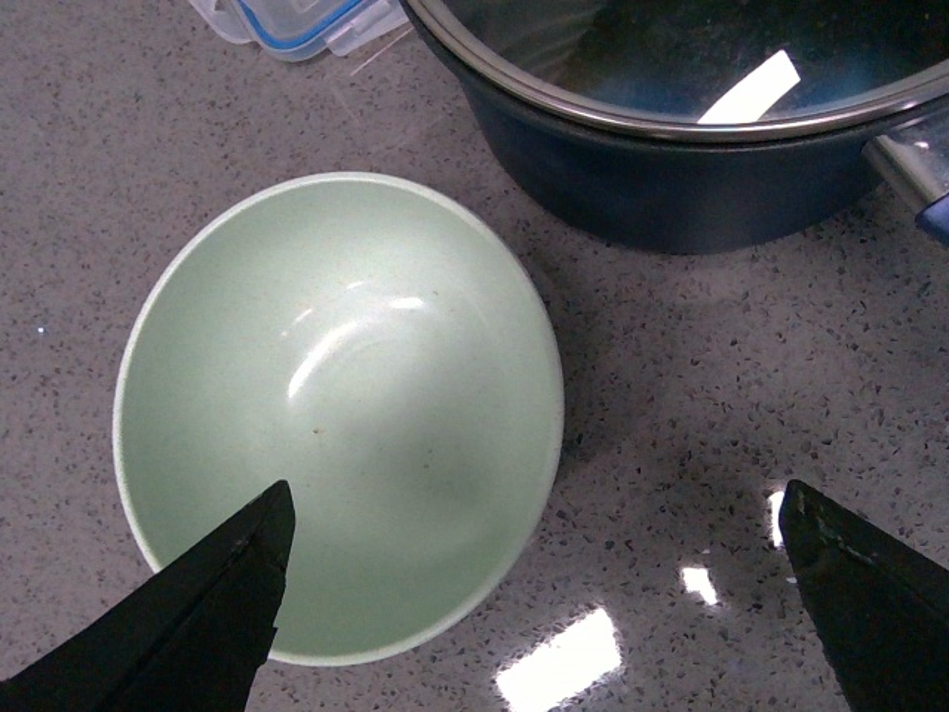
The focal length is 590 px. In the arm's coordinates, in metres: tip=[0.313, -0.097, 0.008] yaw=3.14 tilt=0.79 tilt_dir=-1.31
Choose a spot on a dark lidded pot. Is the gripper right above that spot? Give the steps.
Dark lidded pot: pixel (668, 165)
Spot straight below the gripper: (550, 498)
Offset right in the image ~ 0.029 m
Offset up in the image ~ 0.070 m
Image right, in the arm's axes = (cos(yaw), sin(yaw)) = (cos(3.14), sin(3.14)) = (-1.000, 0.002)
Image up, in the arm's axes = (-sin(yaw), cos(yaw)) = (-0.002, -1.000)
Move = offset right * image right + offset up * image up = 0.029 * (-1.000, 0.002) + 0.070 * (-0.002, -1.000) = (-0.029, -0.070) m
Goal = tip + move = (0.313, -0.097) + (-0.029, -0.070) = (0.284, -0.167) m
Length of the move = sqrt((-0.029)**2 + (-0.070)**2) = 0.076 m
Lined up (within 0.02 m)? 0.076 >= 0.02, so no
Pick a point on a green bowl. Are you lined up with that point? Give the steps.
Green bowl: pixel (341, 417)
Spot straight below the gripper: (550, 498)
Offset right in the image ~ -0.080 m
Offset up in the image ~ 0.028 m
Image right, in the arm's axes = (cos(yaw), sin(yaw)) = (cos(3.14), sin(3.14)) = (-1.000, 0.002)
Image up, in the arm's axes = (-sin(yaw), cos(yaw)) = (-0.002, -1.000)
Move = offset right * image right + offset up * image up = -0.080 * (-1.000, 0.002) + 0.028 * (-0.002, -1.000) = (0.080, -0.028) m
Goal = tip + move = (0.313, -0.097) + (0.080, -0.028) = (0.393, -0.125) m
Length of the move = sqrt(0.080**2 + (-0.028)**2) = 0.085 m
Lined up (within 0.02 m)? 0.085 >= 0.02, so no
